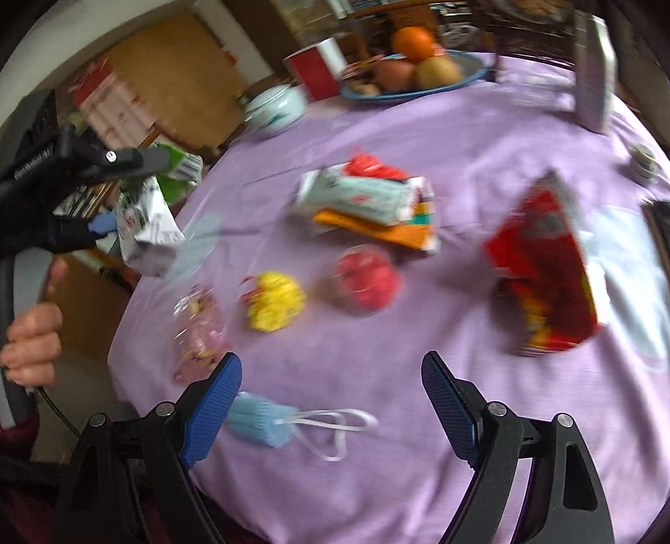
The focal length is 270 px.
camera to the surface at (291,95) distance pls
about 47.3 cm
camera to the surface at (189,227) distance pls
about 45.0 cm
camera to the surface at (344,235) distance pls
about 26.6 cm
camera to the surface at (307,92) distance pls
about 53.3 cm
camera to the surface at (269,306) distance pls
about 21.5 cm
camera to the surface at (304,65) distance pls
about 46.7 cm
